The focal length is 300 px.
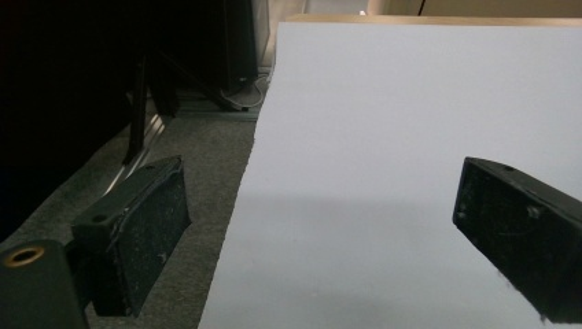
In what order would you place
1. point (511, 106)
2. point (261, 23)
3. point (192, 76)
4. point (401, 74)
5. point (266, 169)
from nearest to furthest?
point (266, 169) < point (511, 106) < point (401, 74) < point (192, 76) < point (261, 23)

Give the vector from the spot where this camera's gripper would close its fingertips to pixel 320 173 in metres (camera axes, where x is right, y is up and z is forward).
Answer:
(0.008, 0.002, 0.064)

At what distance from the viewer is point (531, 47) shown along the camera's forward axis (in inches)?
12.17

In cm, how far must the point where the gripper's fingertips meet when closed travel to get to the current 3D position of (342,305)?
5.2

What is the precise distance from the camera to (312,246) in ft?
0.467

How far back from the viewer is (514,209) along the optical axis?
77 millimetres

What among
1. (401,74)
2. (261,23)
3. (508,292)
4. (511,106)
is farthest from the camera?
(261,23)

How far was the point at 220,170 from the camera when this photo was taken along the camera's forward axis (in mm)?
1200

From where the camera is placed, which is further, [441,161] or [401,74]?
[401,74]

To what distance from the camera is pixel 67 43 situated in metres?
0.903

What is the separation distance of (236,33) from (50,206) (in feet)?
3.267

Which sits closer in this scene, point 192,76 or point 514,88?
point 514,88

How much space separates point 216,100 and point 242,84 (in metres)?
0.199

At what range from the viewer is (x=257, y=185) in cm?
17.0

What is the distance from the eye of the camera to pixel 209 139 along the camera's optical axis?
1346 millimetres

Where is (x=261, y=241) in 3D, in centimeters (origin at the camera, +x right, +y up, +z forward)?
(-1.4, -3.7, 14.4)

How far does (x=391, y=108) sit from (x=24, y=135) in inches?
41.21

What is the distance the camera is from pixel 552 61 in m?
0.288

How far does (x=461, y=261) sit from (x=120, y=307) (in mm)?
138

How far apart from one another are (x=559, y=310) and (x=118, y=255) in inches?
3.85

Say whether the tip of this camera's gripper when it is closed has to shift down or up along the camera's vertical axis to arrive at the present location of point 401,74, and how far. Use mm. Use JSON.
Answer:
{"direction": "up", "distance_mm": 89}

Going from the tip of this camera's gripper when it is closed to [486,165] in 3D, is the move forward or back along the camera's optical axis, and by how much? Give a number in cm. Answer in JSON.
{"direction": "back", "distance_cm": 2.4}

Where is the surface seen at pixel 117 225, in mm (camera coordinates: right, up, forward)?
(-37, -13, 62)

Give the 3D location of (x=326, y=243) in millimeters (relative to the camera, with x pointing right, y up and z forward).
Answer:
(17, -38, 143)

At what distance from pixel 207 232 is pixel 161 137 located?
0.594 m

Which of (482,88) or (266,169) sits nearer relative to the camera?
(266,169)

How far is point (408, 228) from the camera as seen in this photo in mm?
150
